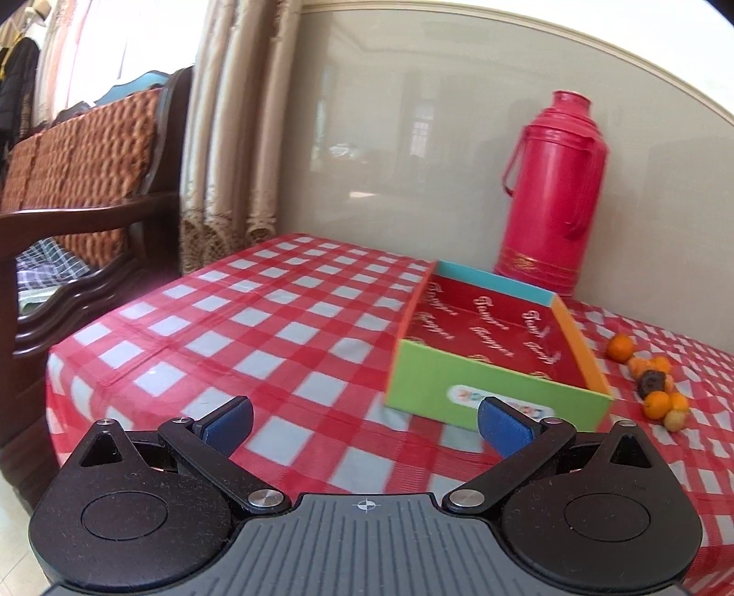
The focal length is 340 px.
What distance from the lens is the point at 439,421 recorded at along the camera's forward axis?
23.9 cm

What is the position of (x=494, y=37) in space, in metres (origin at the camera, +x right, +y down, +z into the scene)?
(0.247, -0.540, 0.463)

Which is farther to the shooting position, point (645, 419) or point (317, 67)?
point (317, 67)

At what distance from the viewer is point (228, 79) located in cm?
49.4

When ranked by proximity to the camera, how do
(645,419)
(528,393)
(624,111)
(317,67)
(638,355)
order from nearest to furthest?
(528,393) → (645,419) → (638,355) → (624,111) → (317,67)

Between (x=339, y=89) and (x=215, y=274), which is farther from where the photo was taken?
(x=339, y=89)

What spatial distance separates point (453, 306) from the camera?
0.440 meters

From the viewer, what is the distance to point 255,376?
0.255m

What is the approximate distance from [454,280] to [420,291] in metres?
0.134

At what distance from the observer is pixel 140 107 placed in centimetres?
58.3

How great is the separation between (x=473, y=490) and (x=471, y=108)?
2.178 feet

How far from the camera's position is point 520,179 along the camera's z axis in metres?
0.470

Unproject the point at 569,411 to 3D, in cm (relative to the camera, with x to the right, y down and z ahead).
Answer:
(14.1, 6.5, 20.2)

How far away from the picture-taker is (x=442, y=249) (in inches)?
25.78

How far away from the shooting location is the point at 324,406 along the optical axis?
0.783 ft

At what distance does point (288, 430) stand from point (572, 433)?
6.87 inches

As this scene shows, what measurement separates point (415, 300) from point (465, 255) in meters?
0.394

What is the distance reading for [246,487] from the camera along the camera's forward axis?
0.207ft

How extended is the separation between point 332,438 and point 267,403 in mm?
54

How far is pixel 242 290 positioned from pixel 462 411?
0.290 metres

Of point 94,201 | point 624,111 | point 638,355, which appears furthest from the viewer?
point 94,201

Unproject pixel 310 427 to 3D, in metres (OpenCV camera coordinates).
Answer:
(-0.037, 0.073, 0.217)
